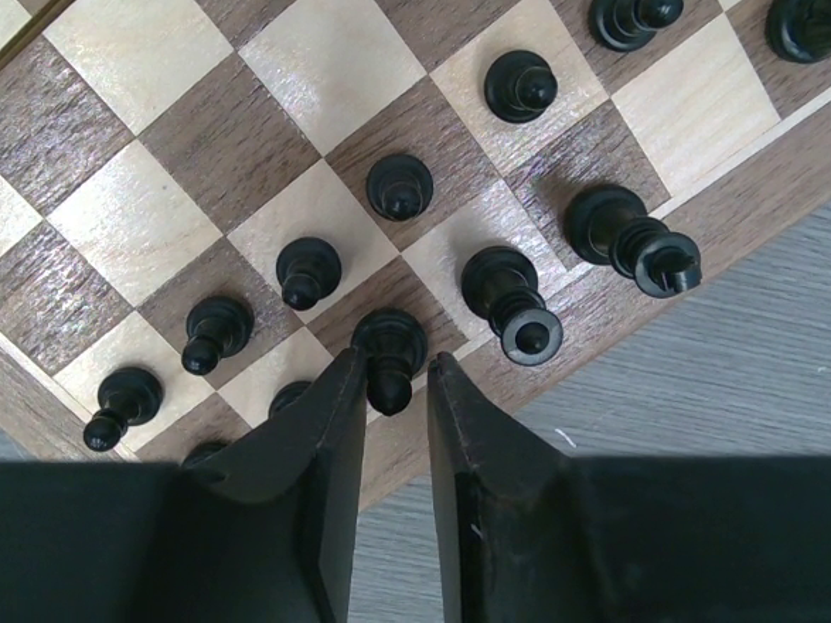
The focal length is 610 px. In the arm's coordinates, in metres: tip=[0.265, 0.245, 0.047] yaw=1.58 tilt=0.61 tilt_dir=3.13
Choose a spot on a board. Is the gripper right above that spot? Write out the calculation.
Board: pixel (169, 138)
Where the gripper would land: (393, 365)
Error right in the image ≈ -0.052 m
Error up in the image ≈ 0.053 m
Image right, in the arm's axes = (cos(yaw), sin(yaw)) = (cos(1.58), sin(1.58)) = (-0.009, 1.000)
Image up, in the arm's axes = (-sin(yaw), cos(yaw)) = (-1.000, -0.009)
Move = error right × image right + error up × image up = -0.052 × (-0.009, 1.000) + 0.053 × (-1.000, -0.009) = (-0.053, -0.052) m
Goal = tip + move = (0.265, 0.245) + (-0.053, -0.052) = (0.212, 0.193) m
Distance to move = √((-0.053)² + (-0.052)²) = 0.074 m
Lined up (within 0.02 m)? 0.074 ≥ 0.02, so no
